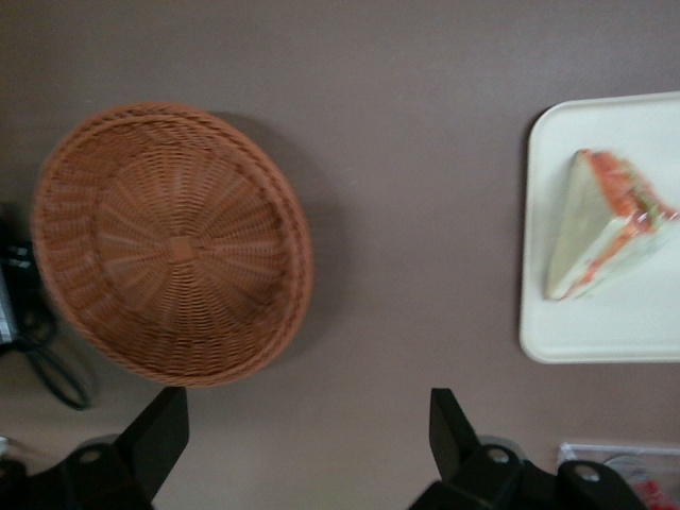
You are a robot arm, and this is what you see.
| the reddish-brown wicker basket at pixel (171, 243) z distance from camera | 45.1 cm. |
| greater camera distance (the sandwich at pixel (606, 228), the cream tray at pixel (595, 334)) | The cream tray. |
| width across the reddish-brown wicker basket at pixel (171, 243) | 28.9 cm. |
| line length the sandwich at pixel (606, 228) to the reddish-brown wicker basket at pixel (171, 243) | 41.9 cm. |
